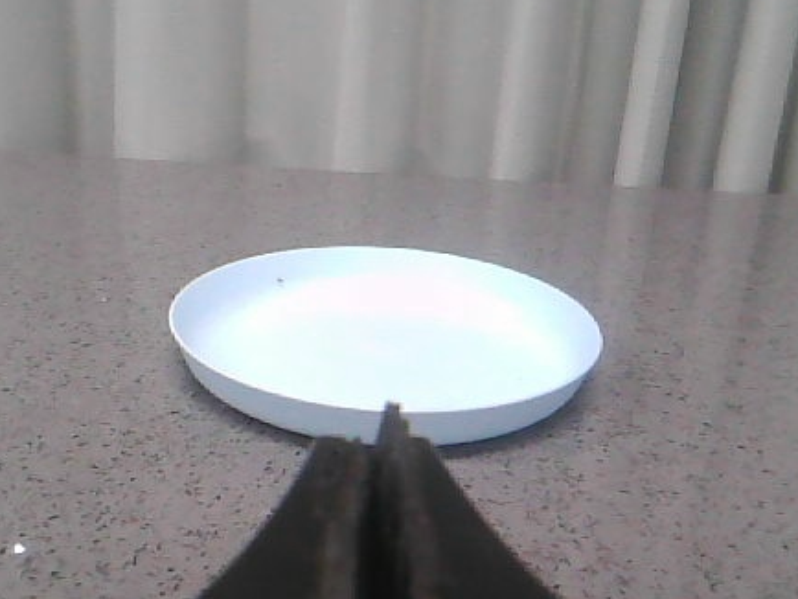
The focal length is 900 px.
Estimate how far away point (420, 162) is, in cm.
74.0
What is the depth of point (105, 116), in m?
0.73
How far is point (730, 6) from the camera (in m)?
0.72
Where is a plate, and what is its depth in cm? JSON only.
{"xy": [307, 337], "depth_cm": 41.1}
